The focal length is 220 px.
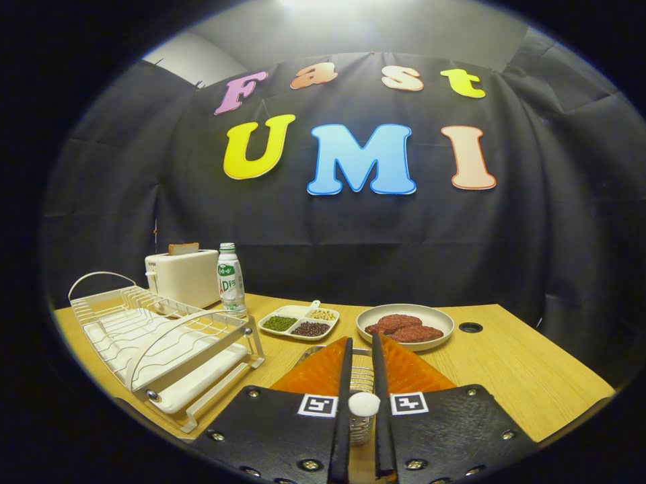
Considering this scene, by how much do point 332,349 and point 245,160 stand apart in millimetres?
835

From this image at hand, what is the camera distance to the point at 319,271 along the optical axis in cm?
69.9

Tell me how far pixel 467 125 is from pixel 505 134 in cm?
16.2

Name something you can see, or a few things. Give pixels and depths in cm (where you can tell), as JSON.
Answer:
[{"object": "white wire dish rack", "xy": [157, 336]}, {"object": "white toaster", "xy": [183, 275], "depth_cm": 43.6}, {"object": "wooden table", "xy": [520, 376], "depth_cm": 15.0}, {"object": "small bottle", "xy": [231, 279], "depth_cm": 46.6}, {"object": "metal basket", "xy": [361, 380]}, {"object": "orange plate", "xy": [413, 373], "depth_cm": 8.0}]

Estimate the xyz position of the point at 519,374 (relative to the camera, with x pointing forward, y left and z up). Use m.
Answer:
(0.155, -0.260, -0.217)

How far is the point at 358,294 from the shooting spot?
672 millimetres

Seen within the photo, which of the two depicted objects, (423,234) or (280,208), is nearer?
(423,234)

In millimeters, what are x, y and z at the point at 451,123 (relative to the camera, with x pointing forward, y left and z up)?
(597, -438, 517)

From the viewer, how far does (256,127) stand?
2.504 ft

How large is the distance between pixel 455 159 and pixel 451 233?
29.8 cm

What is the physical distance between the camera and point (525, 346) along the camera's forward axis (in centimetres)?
21.9

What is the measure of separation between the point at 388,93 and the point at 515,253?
844 mm

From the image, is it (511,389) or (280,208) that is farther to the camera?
(280,208)

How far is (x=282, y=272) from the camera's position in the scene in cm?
72.6

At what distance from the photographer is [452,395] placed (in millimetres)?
51

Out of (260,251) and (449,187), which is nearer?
(449,187)

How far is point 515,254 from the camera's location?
52.6cm

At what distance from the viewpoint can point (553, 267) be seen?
0.41m
